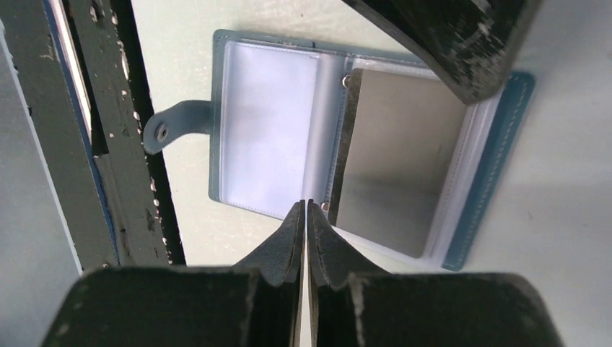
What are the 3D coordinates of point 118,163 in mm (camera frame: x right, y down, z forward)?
(-149, -8, 242)

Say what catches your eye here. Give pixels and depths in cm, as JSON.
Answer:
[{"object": "dull grey-brown card", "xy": [397, 173], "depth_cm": 15.6}]

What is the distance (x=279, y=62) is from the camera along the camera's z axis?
0.165 metres

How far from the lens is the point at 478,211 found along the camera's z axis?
0.157 metres

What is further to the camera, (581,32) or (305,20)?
(305,20)

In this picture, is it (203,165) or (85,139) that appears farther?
(85,139)

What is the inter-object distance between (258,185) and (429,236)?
100 millimetres

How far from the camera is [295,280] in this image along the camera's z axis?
68mm

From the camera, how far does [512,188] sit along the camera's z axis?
0.148 meters

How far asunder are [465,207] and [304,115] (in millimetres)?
95

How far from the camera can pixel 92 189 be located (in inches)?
10.16

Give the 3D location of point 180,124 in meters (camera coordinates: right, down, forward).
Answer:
(-0.071, -0.027, 0.171)

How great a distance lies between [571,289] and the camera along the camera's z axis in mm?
152

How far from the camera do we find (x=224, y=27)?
0.178 metres

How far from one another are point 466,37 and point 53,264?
0.414 metres

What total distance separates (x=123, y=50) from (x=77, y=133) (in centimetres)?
8.5

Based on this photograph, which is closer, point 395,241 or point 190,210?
point 395,241

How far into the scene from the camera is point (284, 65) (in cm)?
16.4
